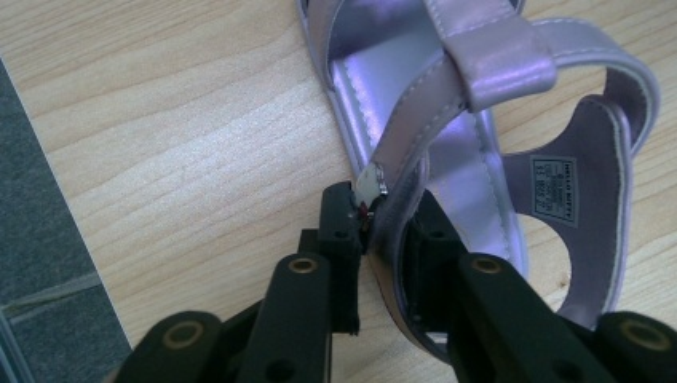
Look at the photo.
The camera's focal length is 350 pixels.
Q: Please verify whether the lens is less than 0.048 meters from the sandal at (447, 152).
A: no
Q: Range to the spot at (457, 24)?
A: The spot at (457, 24) sits about 0.061 meters away.
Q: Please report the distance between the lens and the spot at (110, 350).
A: Estimated at 0.815 meters.
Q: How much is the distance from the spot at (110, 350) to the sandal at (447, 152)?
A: Roughly 0.991 meters.
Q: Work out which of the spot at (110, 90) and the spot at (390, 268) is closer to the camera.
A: The spot at (390, 268) is closer.
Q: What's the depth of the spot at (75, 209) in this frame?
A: 0.134 meters, roughly.
